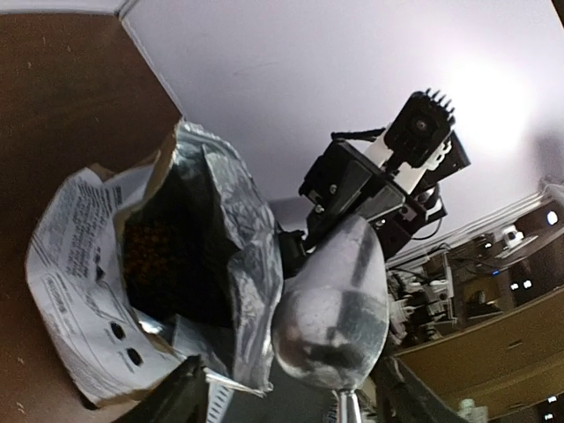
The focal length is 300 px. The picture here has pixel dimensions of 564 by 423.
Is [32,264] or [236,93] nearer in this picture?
[32,264]

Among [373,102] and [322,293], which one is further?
[373,102]

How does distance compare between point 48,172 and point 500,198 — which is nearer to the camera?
point 48,172

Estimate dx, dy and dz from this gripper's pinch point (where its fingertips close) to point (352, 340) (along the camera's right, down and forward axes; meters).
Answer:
(0.022, -0.008, 0.010)

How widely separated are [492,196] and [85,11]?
111.7 cm

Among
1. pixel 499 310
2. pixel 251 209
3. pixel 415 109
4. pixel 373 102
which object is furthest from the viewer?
pixel 499 310

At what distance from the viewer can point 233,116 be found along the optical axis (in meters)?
0.704

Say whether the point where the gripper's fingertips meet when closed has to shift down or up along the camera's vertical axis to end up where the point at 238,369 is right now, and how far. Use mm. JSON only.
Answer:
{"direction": "down", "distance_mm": 52}

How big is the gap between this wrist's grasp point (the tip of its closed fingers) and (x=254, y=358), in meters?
0.113

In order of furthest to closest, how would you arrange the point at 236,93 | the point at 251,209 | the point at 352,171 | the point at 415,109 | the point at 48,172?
the point at 236,93
the point at 48,172
the point at 251,209
the point at 352,171
the point at 415,109

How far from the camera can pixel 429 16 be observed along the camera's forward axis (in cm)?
49.5

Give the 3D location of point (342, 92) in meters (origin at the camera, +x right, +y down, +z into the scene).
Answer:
(0.119, -0.290, 0.624)

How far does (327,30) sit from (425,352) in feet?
9.848

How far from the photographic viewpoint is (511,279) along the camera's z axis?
3.450 meters

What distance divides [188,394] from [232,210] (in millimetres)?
176

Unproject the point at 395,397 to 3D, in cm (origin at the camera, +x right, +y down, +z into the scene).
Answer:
(2.8, 4.7, 6.6)

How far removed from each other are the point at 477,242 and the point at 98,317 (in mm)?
824

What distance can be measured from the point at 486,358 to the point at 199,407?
300.3 centimetres

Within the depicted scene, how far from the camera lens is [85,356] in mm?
180

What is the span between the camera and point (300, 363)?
108 mm

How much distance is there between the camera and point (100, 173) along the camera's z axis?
0.220m

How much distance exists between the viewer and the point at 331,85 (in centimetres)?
62.3

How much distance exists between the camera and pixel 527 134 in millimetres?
546

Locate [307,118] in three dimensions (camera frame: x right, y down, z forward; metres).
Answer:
(0.040, -0.239, 0.671)

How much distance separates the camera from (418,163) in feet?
0.636

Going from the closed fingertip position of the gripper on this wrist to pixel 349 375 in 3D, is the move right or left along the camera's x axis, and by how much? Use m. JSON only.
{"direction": "right", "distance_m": 0.022}

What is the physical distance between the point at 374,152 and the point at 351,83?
0.461 meters
